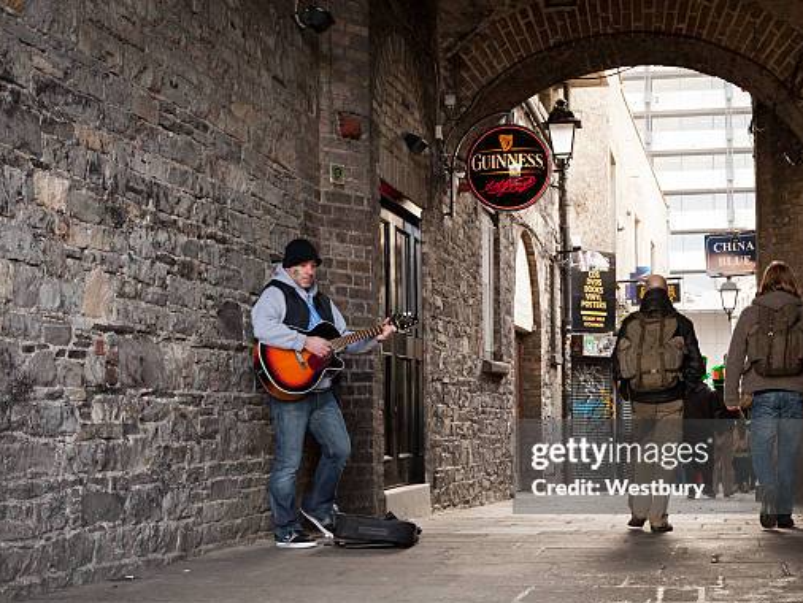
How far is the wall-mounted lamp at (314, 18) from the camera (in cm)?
885.2
